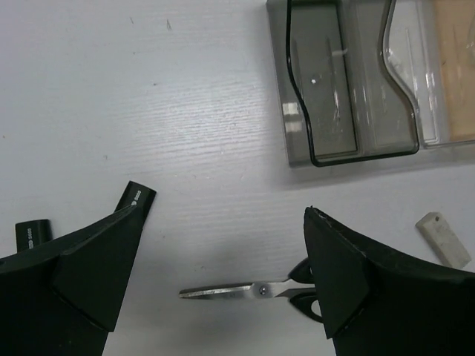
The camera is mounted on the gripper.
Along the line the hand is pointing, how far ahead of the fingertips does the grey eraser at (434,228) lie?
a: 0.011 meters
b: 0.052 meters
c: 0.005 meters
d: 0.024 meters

b

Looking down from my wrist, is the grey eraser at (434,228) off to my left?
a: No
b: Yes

a

